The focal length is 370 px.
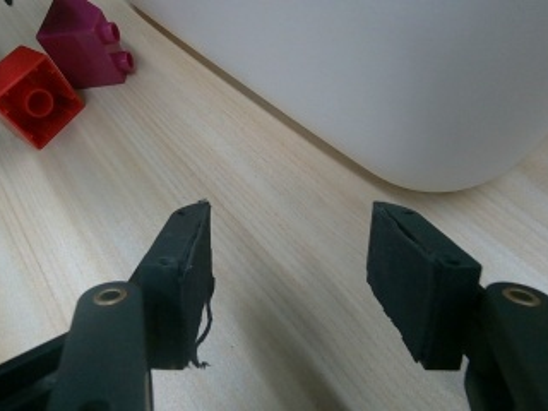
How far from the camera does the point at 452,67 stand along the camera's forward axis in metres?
0.087

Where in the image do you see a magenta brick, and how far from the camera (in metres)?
[77,41], 0.166 metres

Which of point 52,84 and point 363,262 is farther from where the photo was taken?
point 52,84

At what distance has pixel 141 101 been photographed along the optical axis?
7.11 inches

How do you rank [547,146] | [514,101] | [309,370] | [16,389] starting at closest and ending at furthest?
[16,389] < [514,101] < [309,370] < [547,146]

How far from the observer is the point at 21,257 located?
0.143m

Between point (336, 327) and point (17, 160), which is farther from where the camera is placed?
point (17, 160)

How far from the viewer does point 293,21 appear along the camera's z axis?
0.109 metres

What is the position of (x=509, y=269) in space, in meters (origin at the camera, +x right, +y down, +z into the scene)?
(0.076, 0.021, 0.123)

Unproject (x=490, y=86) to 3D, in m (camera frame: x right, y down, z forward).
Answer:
(0.051, -0.028, 0.089)

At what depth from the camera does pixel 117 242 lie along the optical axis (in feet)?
0.467

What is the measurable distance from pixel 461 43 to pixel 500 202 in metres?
0.075

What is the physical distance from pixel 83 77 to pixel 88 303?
16.2 cm

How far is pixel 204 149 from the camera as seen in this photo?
16.1 centimetres

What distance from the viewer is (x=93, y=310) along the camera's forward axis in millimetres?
59

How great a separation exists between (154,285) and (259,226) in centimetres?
8.1

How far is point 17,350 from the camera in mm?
124

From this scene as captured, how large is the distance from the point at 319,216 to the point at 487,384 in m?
0.082
